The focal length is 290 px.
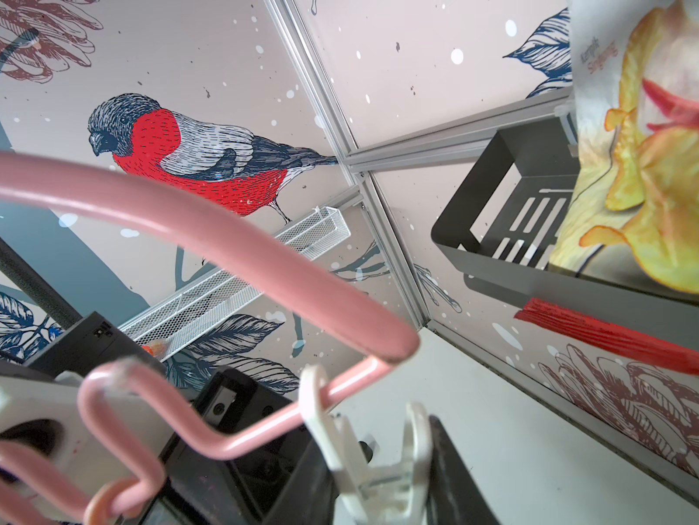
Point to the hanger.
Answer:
(274, 270)

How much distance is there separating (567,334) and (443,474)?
14.7cm

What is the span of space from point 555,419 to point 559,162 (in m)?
0.38

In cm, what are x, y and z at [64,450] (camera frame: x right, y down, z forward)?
(-10.0, 6.2, 11.6)

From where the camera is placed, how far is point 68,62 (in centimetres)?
47.1

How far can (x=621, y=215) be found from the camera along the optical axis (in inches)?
5.23

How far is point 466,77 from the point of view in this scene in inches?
12.96

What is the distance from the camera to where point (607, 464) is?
35.0cm

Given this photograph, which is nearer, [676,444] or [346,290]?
[346,290]

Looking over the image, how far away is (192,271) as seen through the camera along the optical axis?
584 mm

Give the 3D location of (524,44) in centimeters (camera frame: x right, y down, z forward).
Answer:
(16.7, -19.3, 26.2)

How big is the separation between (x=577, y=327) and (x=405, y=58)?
0.37 m

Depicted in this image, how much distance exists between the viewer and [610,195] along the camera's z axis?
0.473 feet

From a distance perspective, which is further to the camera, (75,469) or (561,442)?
(561,442)

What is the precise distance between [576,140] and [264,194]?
1.706ft

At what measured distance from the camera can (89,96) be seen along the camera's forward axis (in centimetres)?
48.6

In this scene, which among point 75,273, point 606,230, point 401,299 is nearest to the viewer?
point 606,230

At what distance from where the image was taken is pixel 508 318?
50.1 cm
